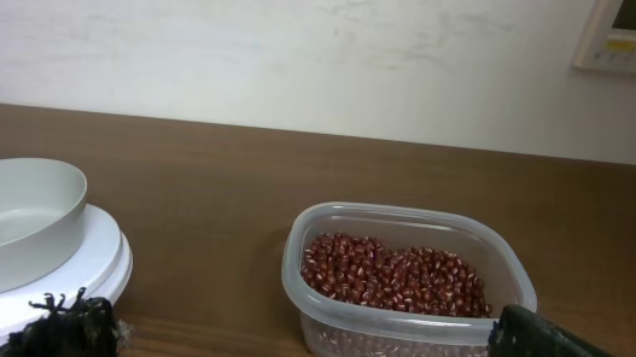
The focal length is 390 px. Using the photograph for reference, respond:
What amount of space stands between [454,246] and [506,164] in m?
0.328

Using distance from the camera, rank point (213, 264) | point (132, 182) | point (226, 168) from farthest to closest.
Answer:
1. point (226, 168)
2. point (132, 182)
3. point (213, 264)

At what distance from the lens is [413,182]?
0.513 metres

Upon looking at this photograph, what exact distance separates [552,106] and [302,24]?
38.7 cm

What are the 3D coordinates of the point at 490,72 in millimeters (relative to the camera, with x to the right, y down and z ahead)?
(248, -152, 567)

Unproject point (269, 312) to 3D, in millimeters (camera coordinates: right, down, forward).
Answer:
(-38, 106, 307)

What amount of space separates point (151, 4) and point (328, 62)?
0.867 ft

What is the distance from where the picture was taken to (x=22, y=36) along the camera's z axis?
57.6 cm

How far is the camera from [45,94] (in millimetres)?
618

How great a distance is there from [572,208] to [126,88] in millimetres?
655

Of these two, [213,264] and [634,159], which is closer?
[213,264]

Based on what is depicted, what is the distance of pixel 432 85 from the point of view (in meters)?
0.580

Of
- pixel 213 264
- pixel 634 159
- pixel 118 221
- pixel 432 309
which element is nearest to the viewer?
pixel 432 309

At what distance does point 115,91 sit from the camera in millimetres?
610

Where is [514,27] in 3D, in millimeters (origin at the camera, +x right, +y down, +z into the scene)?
(267, -206, 535)

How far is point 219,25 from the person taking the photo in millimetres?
555

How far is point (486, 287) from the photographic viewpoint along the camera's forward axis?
28.9 cm

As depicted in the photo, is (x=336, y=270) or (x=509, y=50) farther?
(x=509, y=50)

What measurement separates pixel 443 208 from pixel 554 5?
314mm

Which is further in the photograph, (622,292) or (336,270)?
(622,292)

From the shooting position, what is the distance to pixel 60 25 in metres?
0.566

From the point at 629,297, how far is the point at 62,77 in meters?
0.776

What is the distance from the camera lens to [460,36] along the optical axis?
1.787 feet
